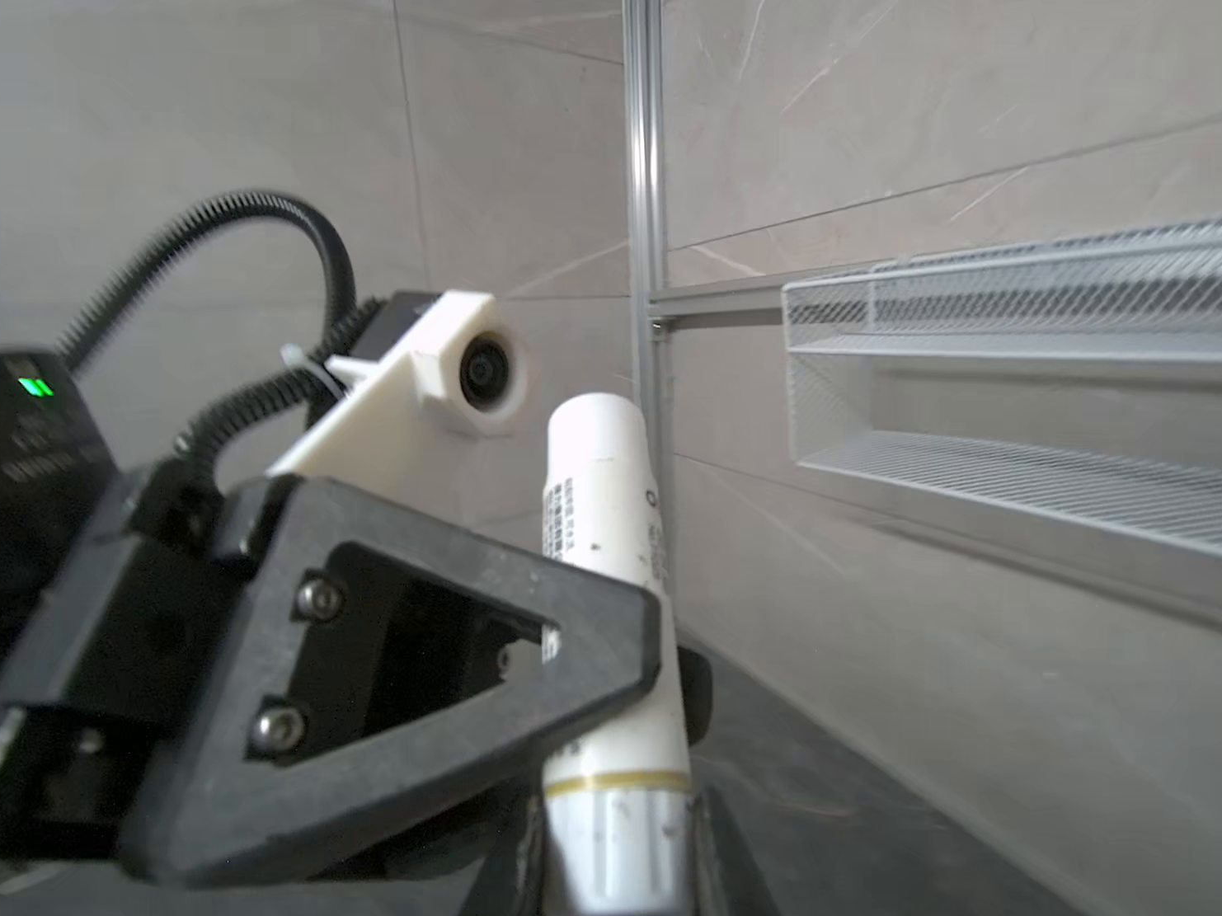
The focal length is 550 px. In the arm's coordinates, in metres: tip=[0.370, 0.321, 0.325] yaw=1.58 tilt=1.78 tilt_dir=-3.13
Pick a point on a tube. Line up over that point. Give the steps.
Tube: pixel (613, 530)
Going straight down, the gripper lands at: (619, 812)
Error right in the image: about -0.001 m
Error up in the image: about 0.021 m
Image right, in the arm's axes = (cos(yaw), sin(yaw)) = (cos(1.58), sin(1.58)) = (-0.009, 1.000)
Image up, in the arm's axes = (-sin(yaw), cos(yaw)) = (-1.000, -0.009)
Move = error right * image right + error up * image up = -0.001 * (-0.009, 1.000) + 0.021 * (-1.000, -0.009) = (-0.021, -0.001) m
New position = tip + move = (0.370, 0.321) + (-0.021, -0.001) = (0.349, 0.320) m
Distance to move = sqrt((-0.021)^2 + (-0.001)^2) = 0.021 m
Lined up to begin with (within 0.02 m)? 0.021 >= 0.02, so no
